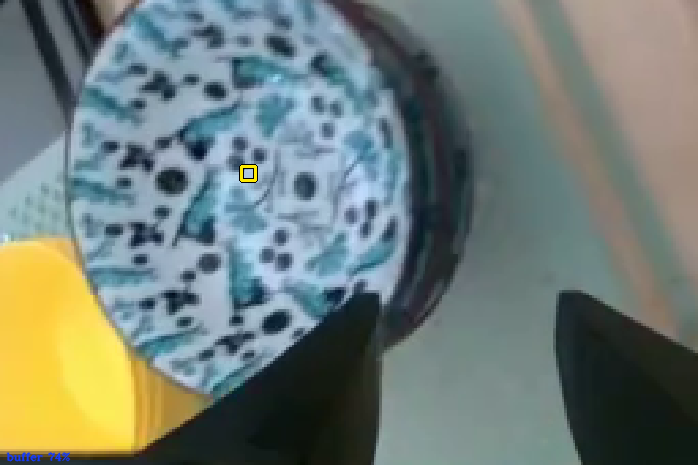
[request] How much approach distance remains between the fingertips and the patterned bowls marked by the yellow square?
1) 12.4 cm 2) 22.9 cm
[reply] 1
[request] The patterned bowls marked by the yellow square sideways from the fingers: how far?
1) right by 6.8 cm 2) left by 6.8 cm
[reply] 2
